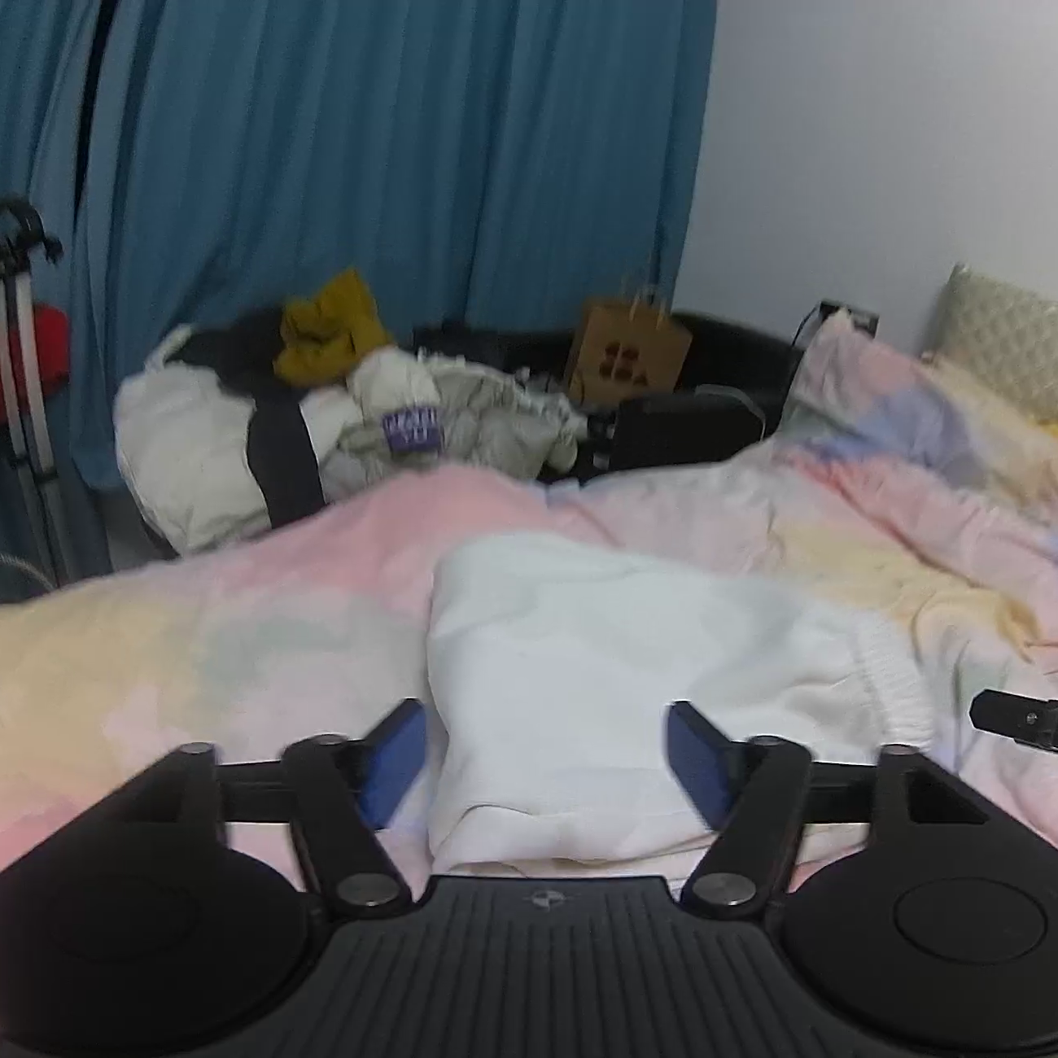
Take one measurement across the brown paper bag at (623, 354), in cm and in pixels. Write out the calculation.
Real span ~ 30.8 cm
Opposite edges: (572, 343), (681, 368)
Span in pixels = sqrt((681 - 572)**2 + (368 - 343)**2) = 112 px
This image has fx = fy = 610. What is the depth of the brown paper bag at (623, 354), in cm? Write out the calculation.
Distance = focal length * real span / span in pixels = 610 * 30.8 / 112 = 167.8 cm
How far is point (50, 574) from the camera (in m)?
1.054
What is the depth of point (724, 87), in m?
1.423
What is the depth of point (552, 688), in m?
0.343
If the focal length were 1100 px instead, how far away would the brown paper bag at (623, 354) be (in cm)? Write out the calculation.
Distance = focal length * real span / span in pixels = 1100 * 30.8 / 112 = 302.5 cm
